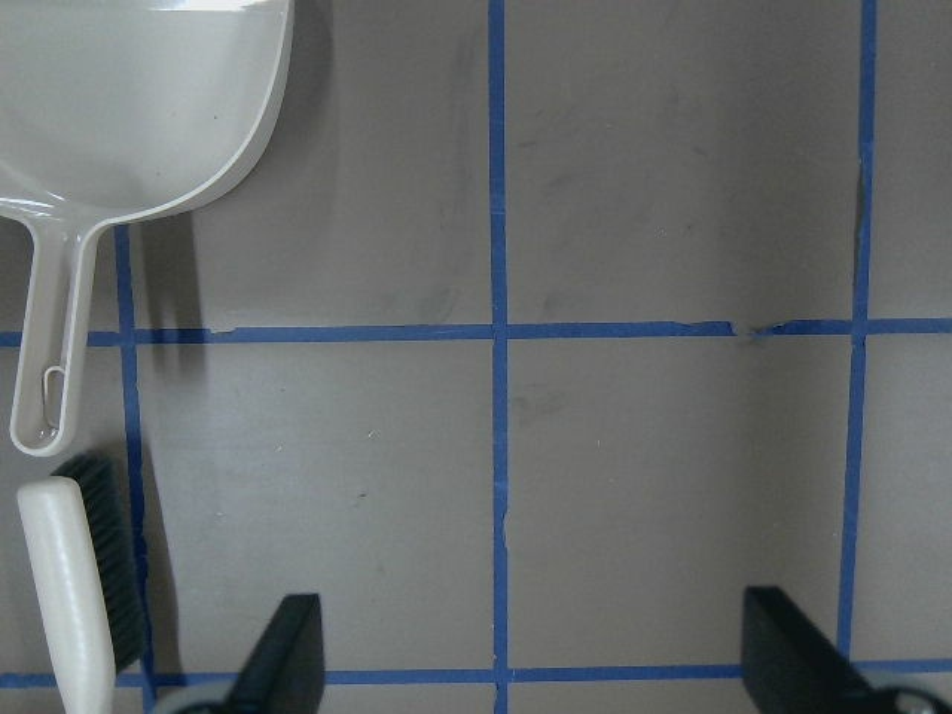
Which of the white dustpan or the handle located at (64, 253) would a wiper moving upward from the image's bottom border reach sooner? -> the handle
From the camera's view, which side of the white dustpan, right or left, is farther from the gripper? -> left
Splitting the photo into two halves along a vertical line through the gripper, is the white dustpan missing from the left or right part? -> right
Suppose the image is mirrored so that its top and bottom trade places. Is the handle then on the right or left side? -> left
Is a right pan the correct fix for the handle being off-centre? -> no
